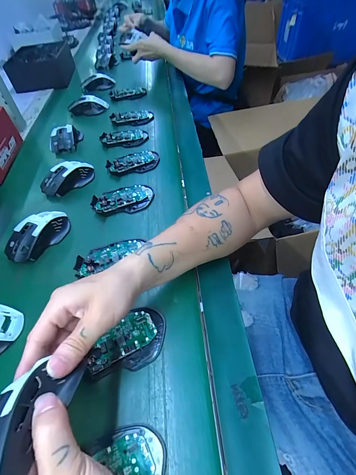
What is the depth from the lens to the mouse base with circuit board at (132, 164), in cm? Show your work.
Edges: (107, 170), (159, 158)
Real span across the view: about 11.9 cm
Apparent span = sqrt((159 - 107)^2 + (170 - 158)^2) = 53 px
Focal length: about 250 px
Distance = focal length * real span / apparent span = 250 * 11.9 / 53 = 56.1 cm
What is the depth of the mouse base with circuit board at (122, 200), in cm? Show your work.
Edges: (91, 207), (154, 195)
Real span across the view: about 12.2 cm
Apparent span = sqrt((154 - 91)^2 + (207 - 195)^2) = 64 px
Distance = focal length * real span / apparent span = 250 * 12.2 / 64 = 47.7 cm
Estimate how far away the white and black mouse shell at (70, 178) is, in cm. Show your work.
Edges: (40, 188), (92, 165)
Real span across the view: about 11.7 cm
Apparent span = sqrt((92 - 40)^2 + (188 - 165)^2) = 57 px
Distance = focal length * real span / apparent span = 250 * 11.7 / 57 = 51.3 cm
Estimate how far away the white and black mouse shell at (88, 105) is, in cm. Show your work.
Edges: (68, 106), (109, 106)
Real span across the view: about 12.0 cm
Apparent span = 109 - 68 = 41 px
Distance = focal length * real span / apparent span = 250 * 12.0 / 41 = 73.2 cm
